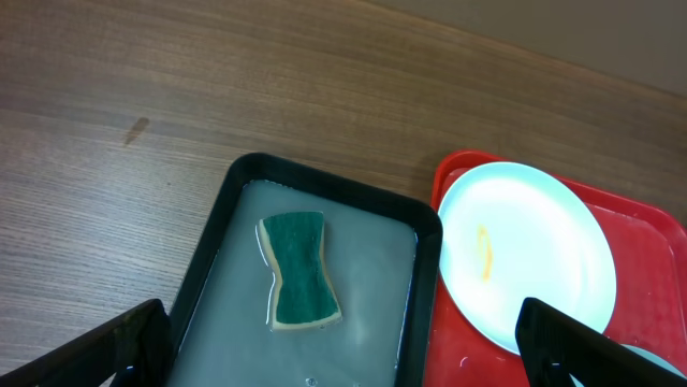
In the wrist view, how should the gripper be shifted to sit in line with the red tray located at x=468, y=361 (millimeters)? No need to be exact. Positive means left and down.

(-108, 190)

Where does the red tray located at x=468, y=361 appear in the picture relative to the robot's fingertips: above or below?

below

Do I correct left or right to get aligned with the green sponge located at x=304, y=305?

left

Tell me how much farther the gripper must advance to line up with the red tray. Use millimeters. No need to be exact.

135

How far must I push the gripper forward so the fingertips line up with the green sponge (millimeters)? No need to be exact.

130

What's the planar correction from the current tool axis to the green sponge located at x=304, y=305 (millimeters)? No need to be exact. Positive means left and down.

(30, 120)

